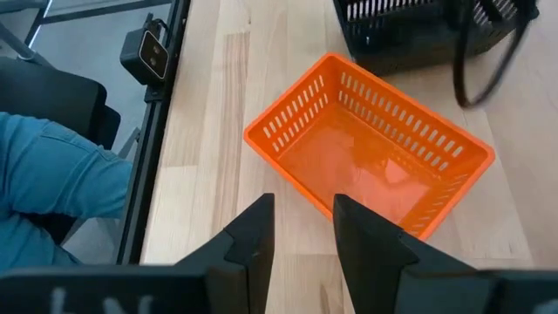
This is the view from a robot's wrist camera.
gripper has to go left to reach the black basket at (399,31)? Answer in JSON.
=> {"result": false}
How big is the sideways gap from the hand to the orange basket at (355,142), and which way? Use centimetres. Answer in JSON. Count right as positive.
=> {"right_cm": 6.5}
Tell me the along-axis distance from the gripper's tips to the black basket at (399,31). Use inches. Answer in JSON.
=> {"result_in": 9.7}
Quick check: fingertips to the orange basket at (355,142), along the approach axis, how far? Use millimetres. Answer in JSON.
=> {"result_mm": 168}
